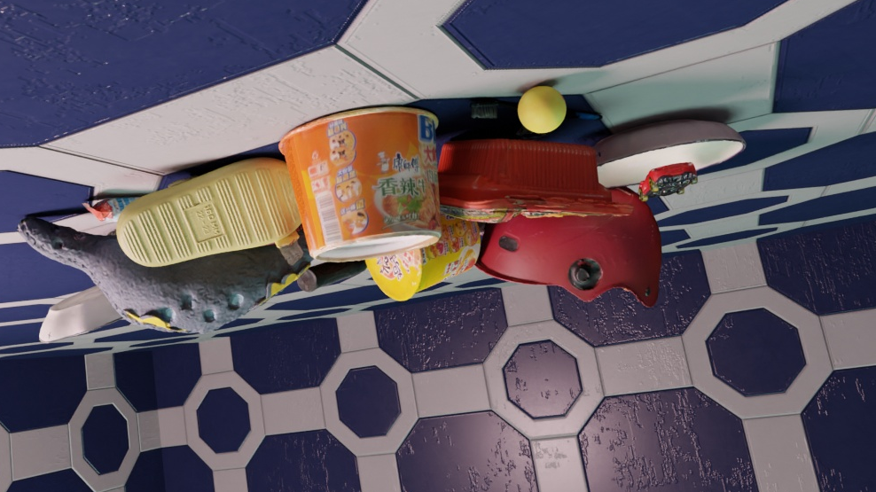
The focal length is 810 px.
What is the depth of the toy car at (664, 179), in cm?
92.1
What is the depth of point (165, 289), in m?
0.854
